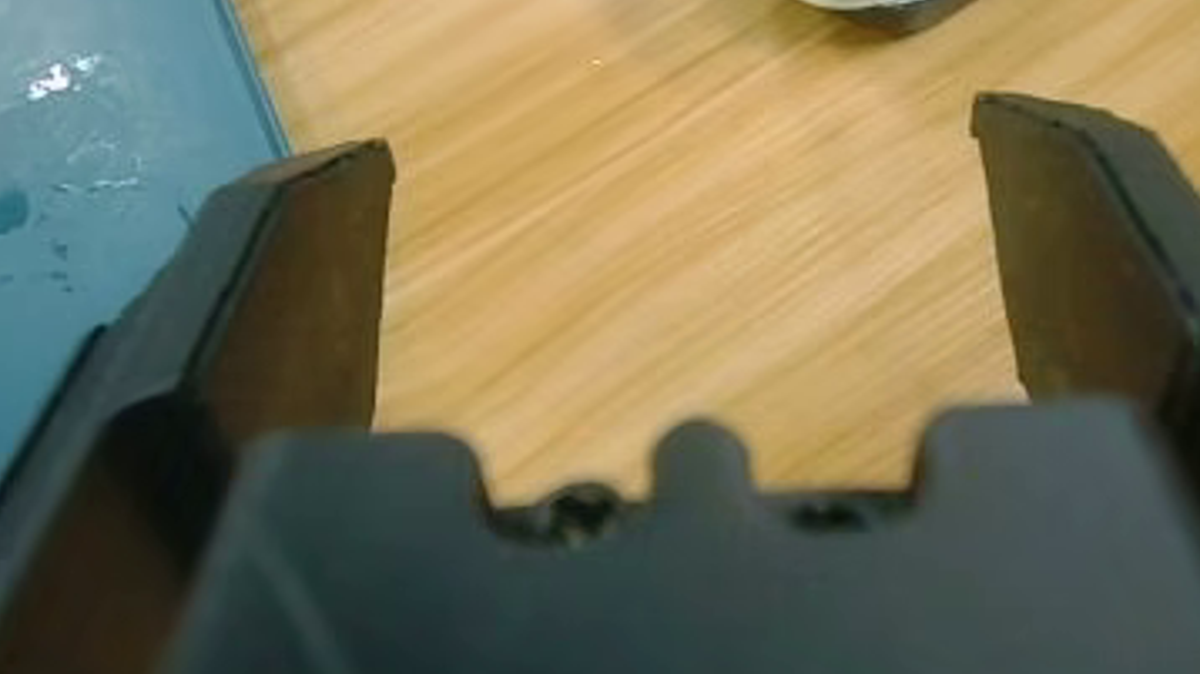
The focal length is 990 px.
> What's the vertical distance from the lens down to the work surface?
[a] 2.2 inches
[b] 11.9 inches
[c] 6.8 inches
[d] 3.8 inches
b
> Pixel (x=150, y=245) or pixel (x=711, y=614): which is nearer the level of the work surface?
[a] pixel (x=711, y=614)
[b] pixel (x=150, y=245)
b
